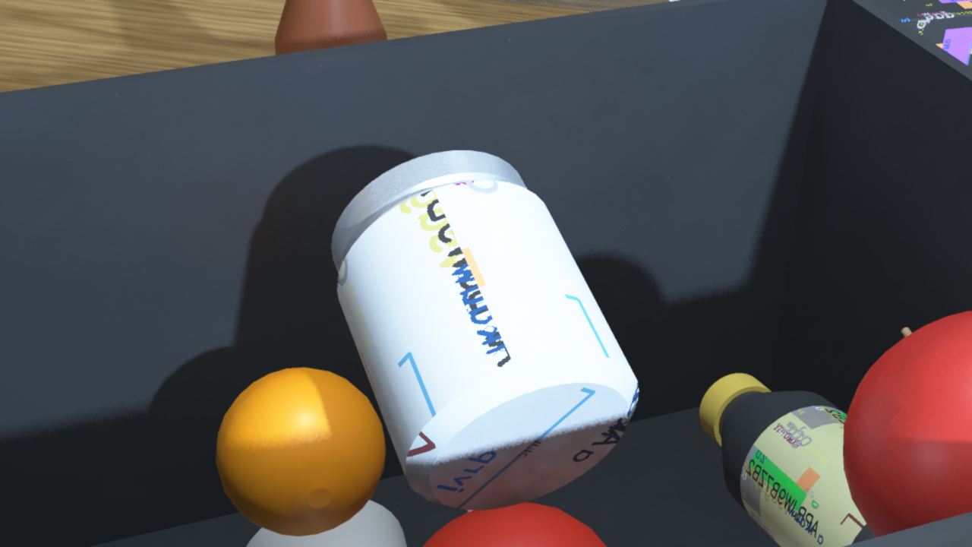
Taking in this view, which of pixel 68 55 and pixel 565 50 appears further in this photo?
pixel 68 55

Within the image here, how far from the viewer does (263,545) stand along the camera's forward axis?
0.517 m

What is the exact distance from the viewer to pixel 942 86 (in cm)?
51.2

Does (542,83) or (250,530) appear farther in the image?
(250,530)

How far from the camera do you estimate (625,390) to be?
42.7 cm

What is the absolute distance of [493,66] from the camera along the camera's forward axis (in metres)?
0.537

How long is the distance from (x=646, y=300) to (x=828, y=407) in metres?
0.144

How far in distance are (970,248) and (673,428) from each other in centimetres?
19.7

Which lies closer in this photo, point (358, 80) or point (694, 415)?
point (358, 80)

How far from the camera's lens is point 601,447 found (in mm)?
448

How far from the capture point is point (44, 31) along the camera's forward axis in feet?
3.507

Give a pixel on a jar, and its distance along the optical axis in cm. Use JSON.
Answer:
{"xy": [478, 333], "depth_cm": 41.2}

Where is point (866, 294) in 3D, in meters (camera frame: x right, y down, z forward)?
(0.165, 0.009, 0.588)

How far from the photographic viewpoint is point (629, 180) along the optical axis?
0.590 metres

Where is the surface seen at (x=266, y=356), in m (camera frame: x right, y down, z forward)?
(-0.093, 0.035, 0.575)

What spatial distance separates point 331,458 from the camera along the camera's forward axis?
18.71 inches

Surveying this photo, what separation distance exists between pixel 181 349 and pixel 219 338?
0.016 metres

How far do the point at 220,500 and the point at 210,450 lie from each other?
3.0 centimetres
